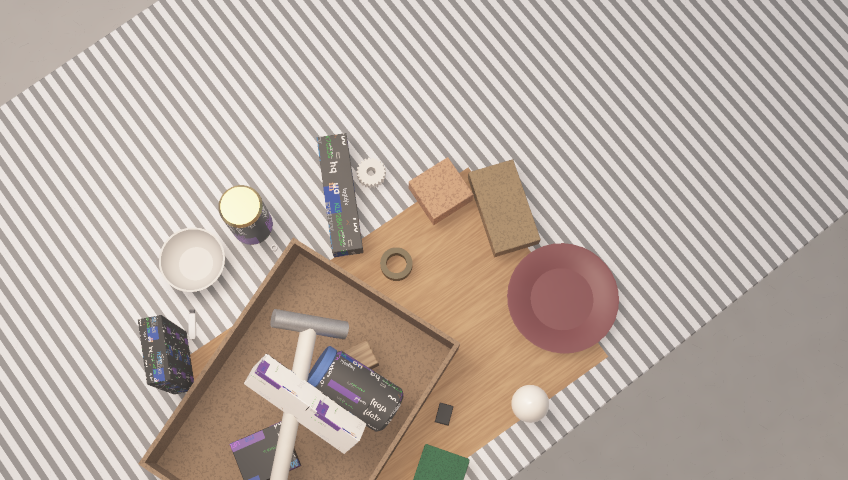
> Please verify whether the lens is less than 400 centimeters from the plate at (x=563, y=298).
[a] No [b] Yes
[b]
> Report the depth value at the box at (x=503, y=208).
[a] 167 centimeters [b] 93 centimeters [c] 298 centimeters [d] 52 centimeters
[a]
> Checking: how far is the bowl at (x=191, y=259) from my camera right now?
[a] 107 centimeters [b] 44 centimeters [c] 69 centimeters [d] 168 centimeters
[d]
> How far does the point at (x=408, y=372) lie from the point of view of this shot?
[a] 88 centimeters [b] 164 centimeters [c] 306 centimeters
[b]
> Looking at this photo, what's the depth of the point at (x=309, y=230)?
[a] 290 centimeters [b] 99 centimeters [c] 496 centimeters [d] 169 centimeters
[d]
